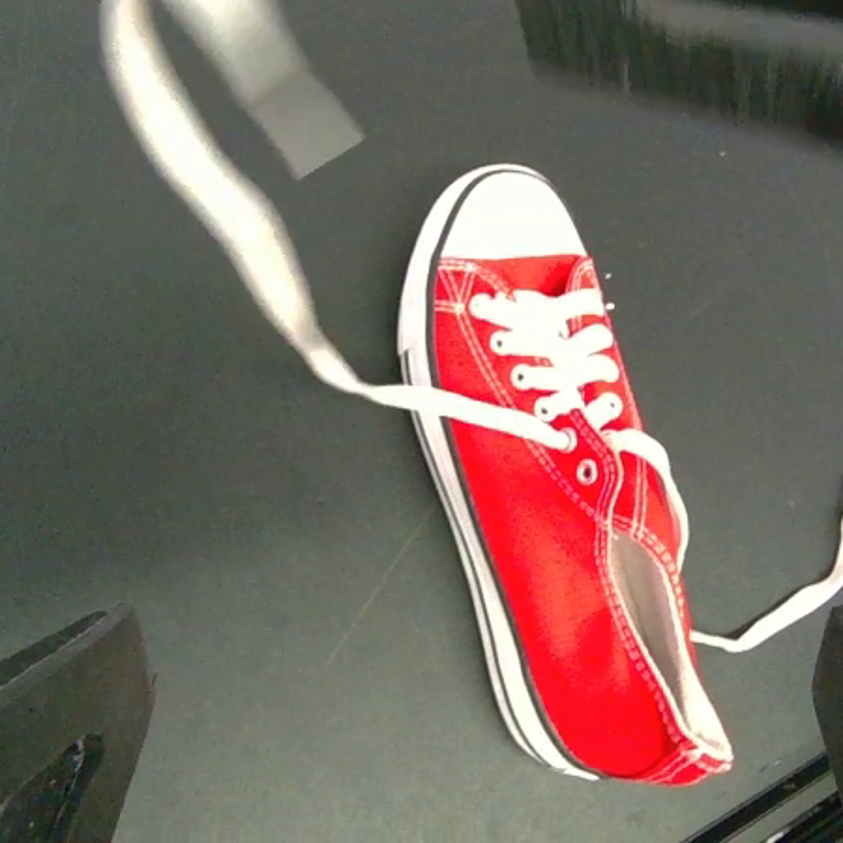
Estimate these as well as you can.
Q: lateral offset of the shoe seen at (561, 497) from the gripper fingers?
A. right: 2.9 centimetres
B. left: 2.9 centimetres
A: A
Q: fingertips to the shoe seen at (561, 497), forward component along the tool axis only?
A. 9.0 centimetres
B. 29.8 centimetres
C. 54.3 centimetres
D. 16.4 centimetres
A: D
